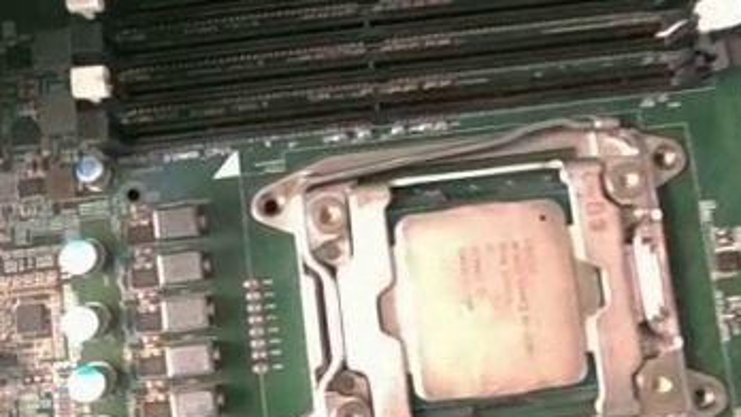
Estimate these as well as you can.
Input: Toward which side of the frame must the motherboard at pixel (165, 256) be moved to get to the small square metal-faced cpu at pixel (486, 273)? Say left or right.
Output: Right
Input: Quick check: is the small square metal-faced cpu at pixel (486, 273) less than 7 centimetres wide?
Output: Yes
